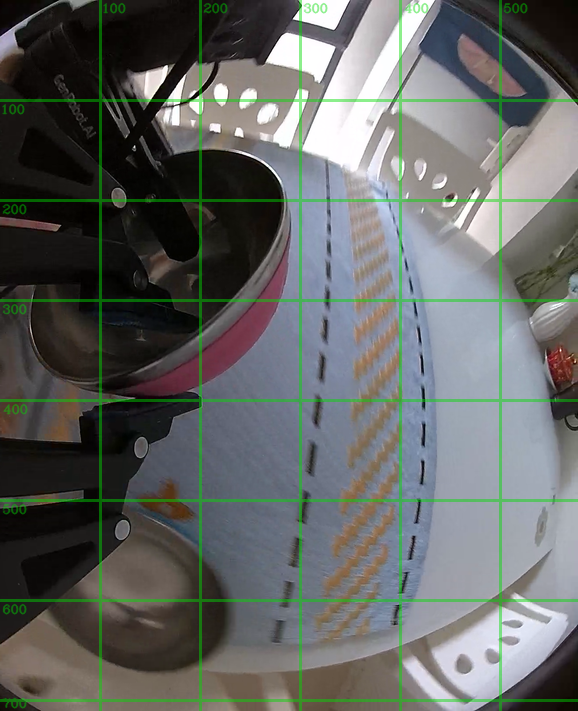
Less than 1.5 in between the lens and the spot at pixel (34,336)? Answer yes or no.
No
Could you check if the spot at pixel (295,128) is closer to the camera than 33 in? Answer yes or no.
Yes
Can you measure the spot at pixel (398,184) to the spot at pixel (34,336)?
29.1 in
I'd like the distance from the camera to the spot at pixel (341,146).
18.8 in
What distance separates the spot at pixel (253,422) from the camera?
8.1 in
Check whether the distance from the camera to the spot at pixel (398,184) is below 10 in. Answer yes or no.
No
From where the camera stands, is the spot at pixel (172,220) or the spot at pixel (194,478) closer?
The spot at pixel (172,220)
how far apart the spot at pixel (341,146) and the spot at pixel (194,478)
27.3 in
